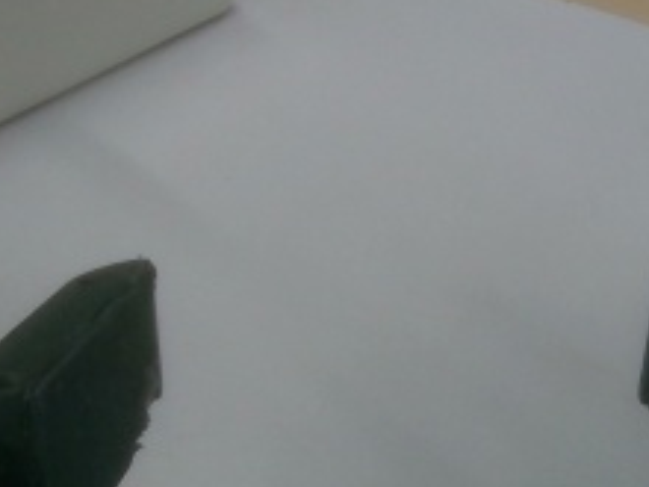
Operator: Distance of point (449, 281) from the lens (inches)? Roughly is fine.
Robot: 10 in or so.
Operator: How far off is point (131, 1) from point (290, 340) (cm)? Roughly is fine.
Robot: Roughly 22 cm in a straight line.
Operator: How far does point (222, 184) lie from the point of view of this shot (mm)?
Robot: About 295 mm from the camera.
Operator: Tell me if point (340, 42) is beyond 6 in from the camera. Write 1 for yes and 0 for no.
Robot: 1
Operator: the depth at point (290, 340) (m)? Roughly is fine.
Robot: Around 0.23 m.
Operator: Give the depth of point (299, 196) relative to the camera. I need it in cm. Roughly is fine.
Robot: That's 28 cm.
